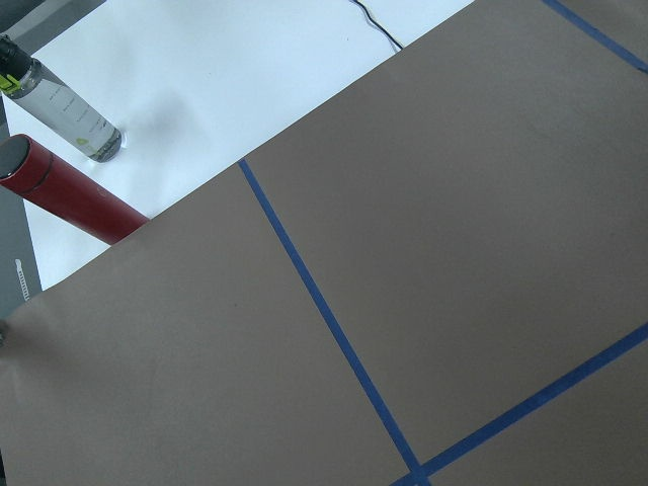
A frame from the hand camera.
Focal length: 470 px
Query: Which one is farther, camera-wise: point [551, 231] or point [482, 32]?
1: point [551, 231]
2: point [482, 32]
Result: 2
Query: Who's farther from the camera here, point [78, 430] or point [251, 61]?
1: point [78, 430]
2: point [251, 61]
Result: 2
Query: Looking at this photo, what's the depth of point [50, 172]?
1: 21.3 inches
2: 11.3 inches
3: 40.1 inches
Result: 1
